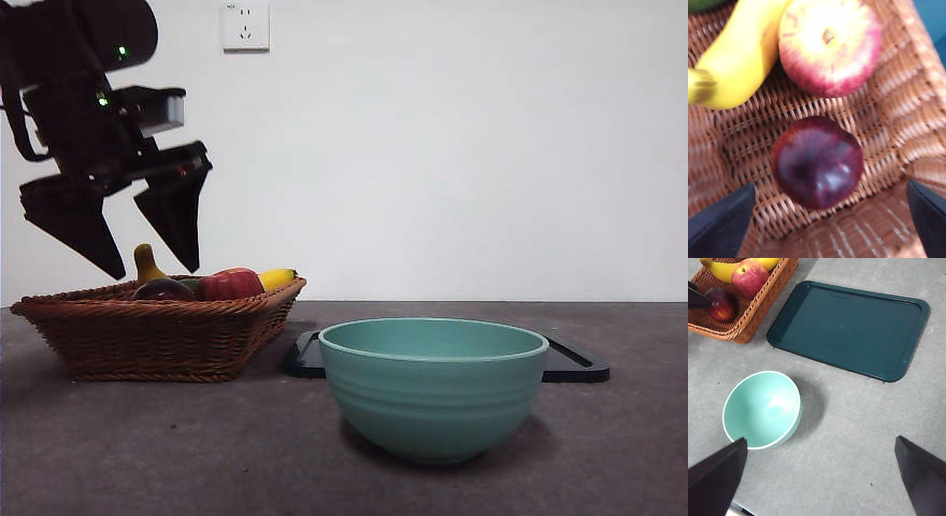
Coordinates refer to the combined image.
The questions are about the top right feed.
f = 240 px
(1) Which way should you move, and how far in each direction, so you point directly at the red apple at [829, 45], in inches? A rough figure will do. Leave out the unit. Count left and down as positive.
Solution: +0, -3
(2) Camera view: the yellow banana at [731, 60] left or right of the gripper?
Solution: left
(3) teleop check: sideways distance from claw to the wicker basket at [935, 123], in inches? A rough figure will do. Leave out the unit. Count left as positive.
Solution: -3
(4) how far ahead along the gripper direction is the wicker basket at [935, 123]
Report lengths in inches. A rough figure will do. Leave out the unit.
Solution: 2
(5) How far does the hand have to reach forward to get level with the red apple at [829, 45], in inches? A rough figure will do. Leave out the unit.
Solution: 2
